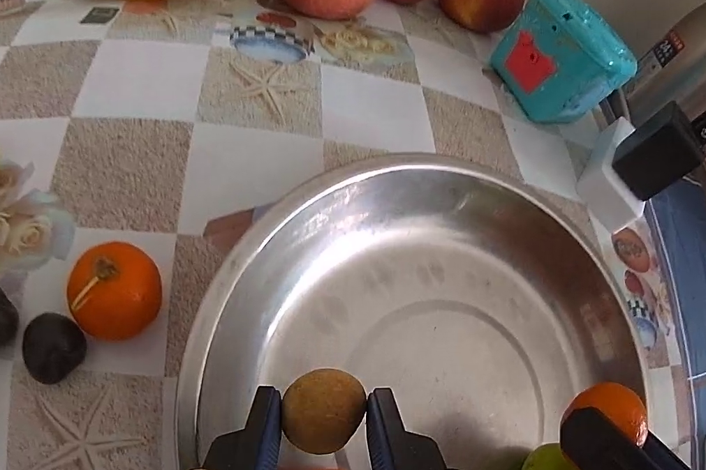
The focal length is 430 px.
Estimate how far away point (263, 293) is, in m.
0.160
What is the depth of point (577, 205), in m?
0.263
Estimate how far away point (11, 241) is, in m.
0.157
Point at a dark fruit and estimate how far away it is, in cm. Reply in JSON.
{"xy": [53, 347], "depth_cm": 13.2}
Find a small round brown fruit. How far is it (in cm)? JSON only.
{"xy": [325, 400], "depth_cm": 11.6}
